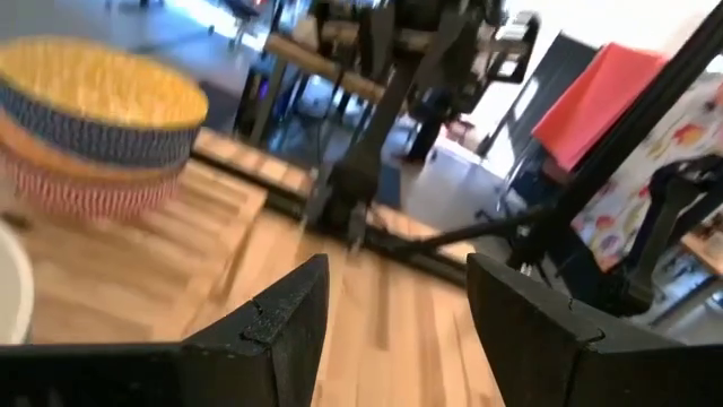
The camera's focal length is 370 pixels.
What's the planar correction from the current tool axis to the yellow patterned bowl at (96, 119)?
16.7 centimetres to the left / 3.2 centimetres up
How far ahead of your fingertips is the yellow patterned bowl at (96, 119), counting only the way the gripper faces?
11.7 centimetres
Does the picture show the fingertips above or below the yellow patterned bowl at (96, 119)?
below
